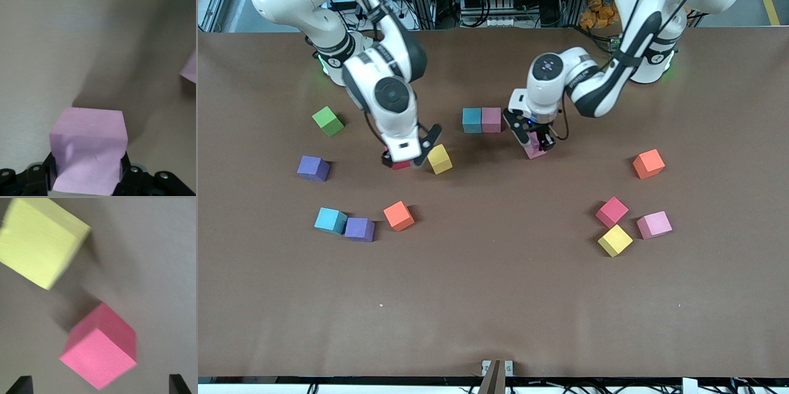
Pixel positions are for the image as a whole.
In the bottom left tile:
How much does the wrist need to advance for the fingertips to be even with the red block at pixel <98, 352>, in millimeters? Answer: I'd say 80 mm.
